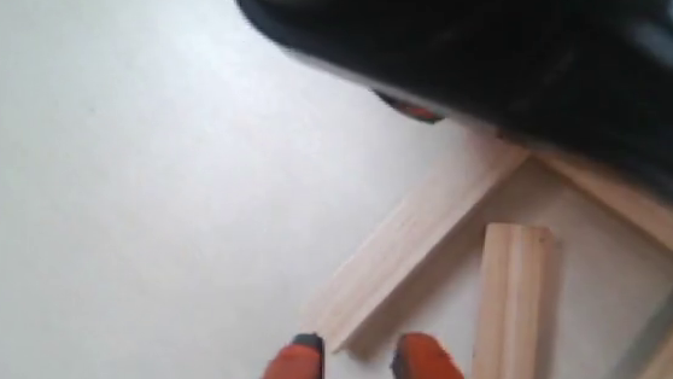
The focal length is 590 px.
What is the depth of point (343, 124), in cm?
20.4
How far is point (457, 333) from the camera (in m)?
0.18
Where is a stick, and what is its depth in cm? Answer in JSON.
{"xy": [516, 252], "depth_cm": 17.9}
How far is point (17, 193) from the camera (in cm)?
23.8
